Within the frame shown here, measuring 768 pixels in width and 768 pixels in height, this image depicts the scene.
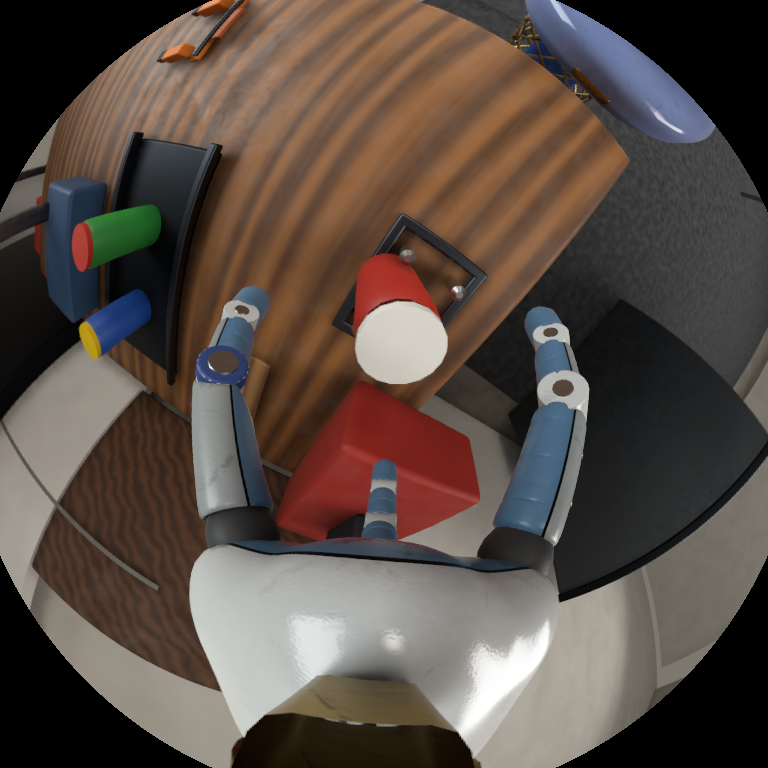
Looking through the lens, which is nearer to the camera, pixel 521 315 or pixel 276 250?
pixel 276 250

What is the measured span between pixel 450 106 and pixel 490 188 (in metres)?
0.11

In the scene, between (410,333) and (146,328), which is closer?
(410,333)

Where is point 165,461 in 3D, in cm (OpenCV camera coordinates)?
(-45.8, 16.2, 37.5)

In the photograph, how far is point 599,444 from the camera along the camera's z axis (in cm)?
79.6

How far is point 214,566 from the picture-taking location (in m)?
0.03

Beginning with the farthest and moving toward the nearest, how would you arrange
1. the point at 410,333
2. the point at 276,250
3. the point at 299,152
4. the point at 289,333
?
1. the point at 289,333
2. the point at 276,250
3. the point at 299,152
4. the point at 410,333

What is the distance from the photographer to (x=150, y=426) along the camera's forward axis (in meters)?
0.39

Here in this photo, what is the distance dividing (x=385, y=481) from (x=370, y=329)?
10.0 cm

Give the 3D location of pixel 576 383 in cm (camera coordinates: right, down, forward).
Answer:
(5.9, 0.0, 6.3)

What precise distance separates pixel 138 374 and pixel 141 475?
0.24 meters

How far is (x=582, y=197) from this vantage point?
17.6cm

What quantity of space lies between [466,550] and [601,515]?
567 millimetres

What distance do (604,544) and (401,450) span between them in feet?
3.24

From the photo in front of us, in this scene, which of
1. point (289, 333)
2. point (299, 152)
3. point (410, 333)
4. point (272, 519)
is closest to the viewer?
point (272, 519)

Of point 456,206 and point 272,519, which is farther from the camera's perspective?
point 456,206

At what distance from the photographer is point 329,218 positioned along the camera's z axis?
233 mm

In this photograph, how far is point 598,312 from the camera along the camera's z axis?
989mm

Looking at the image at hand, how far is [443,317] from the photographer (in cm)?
28.8

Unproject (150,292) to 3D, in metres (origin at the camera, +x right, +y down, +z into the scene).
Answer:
(-0.383, -0.150, 0.271)

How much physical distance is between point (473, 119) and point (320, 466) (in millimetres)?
444

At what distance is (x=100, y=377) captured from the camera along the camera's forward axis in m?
0.34

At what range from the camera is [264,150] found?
0.18m
